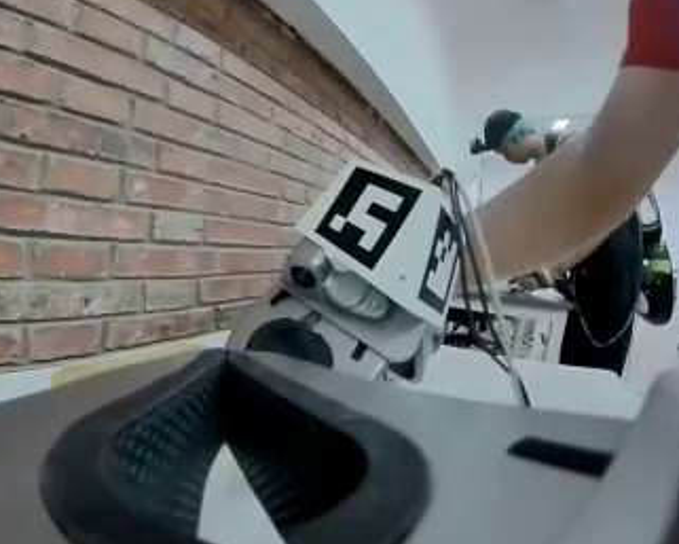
Checking: how far is the spot at (147, 157) from the spot at (309, 280) in mm? Tell me briefly.
=> Estimated: 393 mm.
What depth does the camera see the spot at (309, 280) at in mm? Tell me briefly.
=> 205 mm.
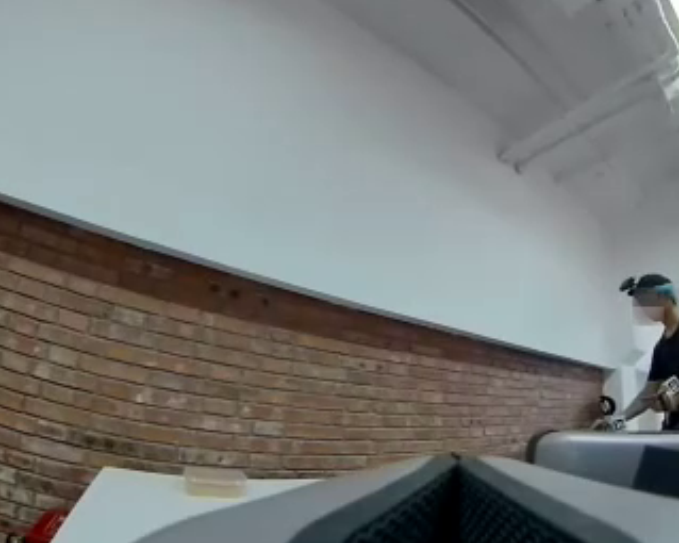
Checking: how far is the spot at (548, 356) from the spot at (652, 60) in mm? Tell me briefly.
=> Estimated: 2176 mm.
What depth does the camera see the spot at (218, 39) at in mm? Tell me briefly.
=> 1377 mm.
